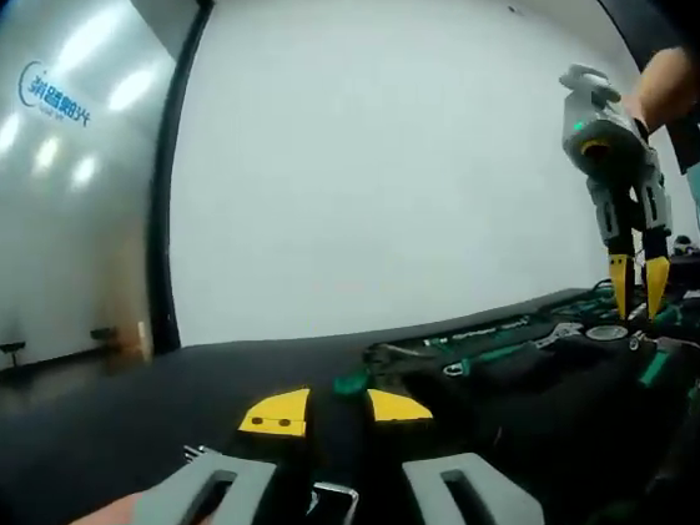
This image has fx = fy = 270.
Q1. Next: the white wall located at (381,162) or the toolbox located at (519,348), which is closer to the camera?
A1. The toolbox is nearer.

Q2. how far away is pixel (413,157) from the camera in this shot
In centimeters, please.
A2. That's 65.5 cm.

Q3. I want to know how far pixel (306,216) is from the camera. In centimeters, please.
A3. 63.3 cm or so.

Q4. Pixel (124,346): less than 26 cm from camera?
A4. no

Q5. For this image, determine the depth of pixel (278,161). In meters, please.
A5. Close to 0.640 m.

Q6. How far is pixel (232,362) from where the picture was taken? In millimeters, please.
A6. Around 398 mm.

